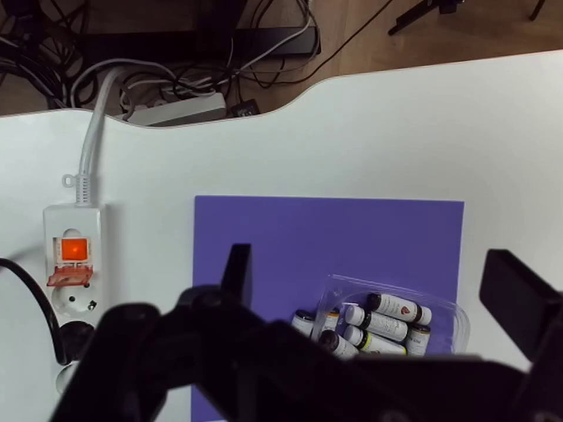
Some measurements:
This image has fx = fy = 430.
The camera sees pixel column 362, row 261 at a depth of 19.9 inches.
The purple mat seen at column 334, row 237 sits 19.5 inches from the camera.
Along the camera's viewing axis, pixel column 51, row 367 is 16.3 inches out.
Relative to the camera, pixel column 314, row 350 sits at a depth of 3.5 inches.
